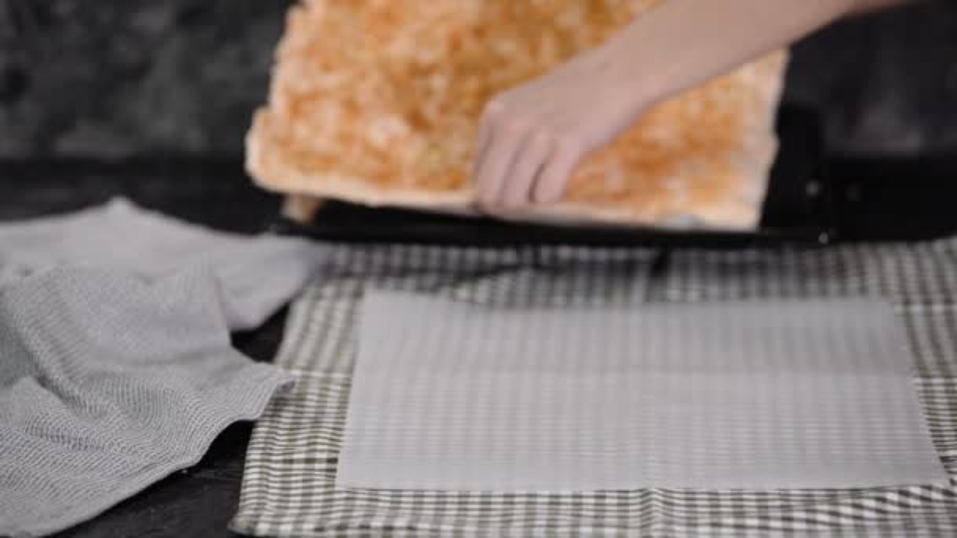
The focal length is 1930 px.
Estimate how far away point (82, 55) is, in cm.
172.3
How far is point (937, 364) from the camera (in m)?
1.32
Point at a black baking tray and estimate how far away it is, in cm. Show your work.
Location: (779, 216)
Opposite edges: (279, 230), (831, 192)
Size in pixels = √((831 − 279)² + (230 − 192)²) = 553 px
Real size ≈ 41.0 cm
Distance = focal length × real size ÷ size in pixels = 1930 × 41.0 ÷ 553 = 143.1 cm
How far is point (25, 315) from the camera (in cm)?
128.4
